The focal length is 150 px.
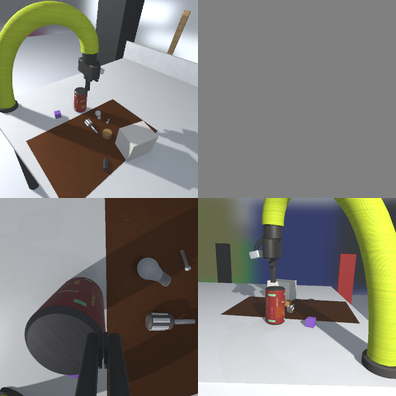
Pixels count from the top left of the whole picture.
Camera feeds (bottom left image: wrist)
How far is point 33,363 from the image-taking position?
0.27 meters

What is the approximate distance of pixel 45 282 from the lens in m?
0.22

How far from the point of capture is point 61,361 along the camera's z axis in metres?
0.11

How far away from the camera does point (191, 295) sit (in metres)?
0.22

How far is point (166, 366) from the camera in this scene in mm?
266

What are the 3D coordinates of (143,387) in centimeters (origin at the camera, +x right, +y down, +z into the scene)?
(9.5, 20.0, 28.5)

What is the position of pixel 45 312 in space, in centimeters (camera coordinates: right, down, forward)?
(-3.7, 1.1, 10.1)

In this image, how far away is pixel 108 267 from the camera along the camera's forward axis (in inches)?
8.25

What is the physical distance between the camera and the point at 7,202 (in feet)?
0.58

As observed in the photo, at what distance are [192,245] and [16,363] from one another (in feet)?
1.29

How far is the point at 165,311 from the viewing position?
0.752 ft
